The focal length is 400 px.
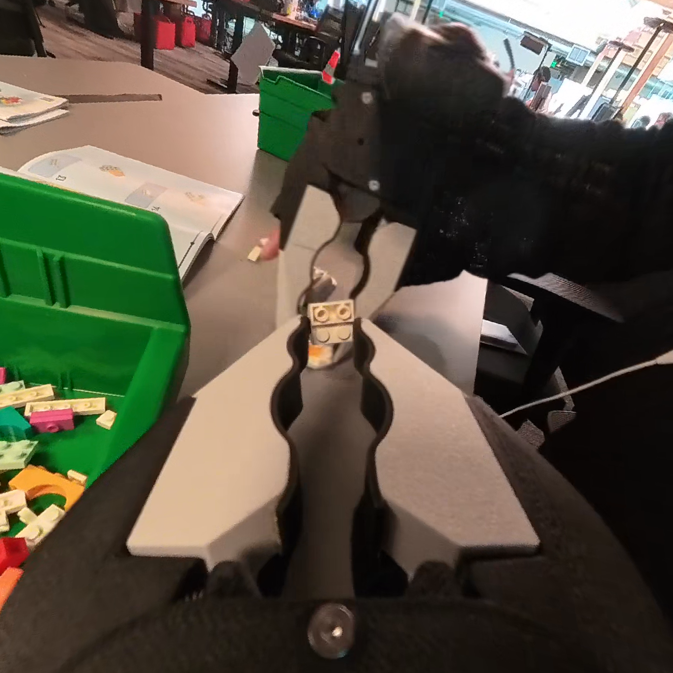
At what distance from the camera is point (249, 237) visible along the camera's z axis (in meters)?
0.401

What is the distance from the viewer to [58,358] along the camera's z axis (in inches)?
7.62

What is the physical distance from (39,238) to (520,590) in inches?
7.81

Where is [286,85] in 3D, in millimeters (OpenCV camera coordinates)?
(-68, -337, 562)

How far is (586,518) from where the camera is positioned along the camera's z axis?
66 millimetres

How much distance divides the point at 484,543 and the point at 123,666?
0.173 ft

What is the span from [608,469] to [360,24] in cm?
206.2

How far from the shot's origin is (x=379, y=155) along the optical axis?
0.748 ft

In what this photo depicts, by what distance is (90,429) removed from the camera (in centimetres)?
19.1

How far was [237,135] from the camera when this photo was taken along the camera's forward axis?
25.79 inches

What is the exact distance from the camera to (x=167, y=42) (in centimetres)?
508.5

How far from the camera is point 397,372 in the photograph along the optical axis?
0.104m

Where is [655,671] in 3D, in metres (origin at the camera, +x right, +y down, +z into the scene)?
(0.040, 0.043, 0.047)

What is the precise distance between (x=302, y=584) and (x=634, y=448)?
18.5 centimetres

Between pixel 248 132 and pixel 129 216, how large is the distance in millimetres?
604

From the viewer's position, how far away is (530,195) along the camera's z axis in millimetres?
333

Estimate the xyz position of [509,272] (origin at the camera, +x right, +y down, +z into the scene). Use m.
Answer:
(0.163, -0.057, 0.377)

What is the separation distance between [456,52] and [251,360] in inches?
4.94
